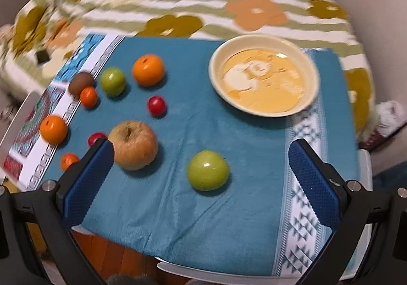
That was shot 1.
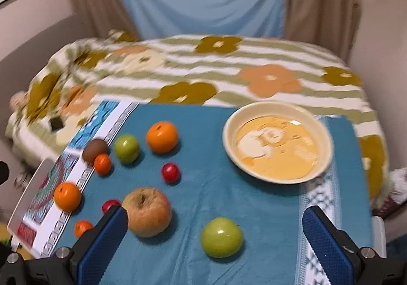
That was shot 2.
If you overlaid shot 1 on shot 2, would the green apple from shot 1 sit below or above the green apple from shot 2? above
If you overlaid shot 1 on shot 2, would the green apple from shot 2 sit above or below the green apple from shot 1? below
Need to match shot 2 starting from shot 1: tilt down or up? up
